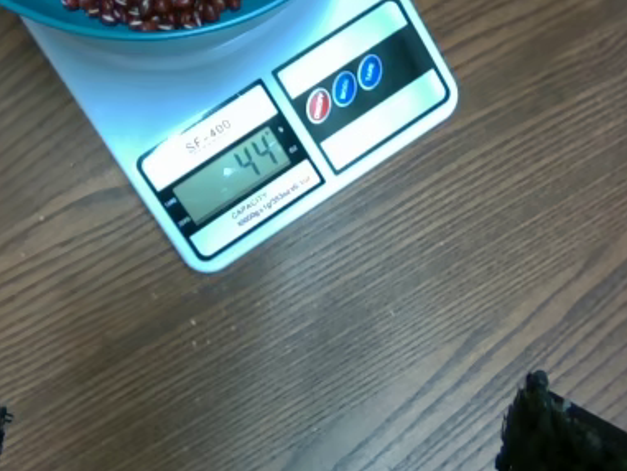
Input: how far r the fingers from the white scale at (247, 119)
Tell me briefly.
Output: Around 167 mm, I'd say.
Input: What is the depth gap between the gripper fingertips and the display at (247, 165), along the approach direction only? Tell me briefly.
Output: Approx. 162 mm.
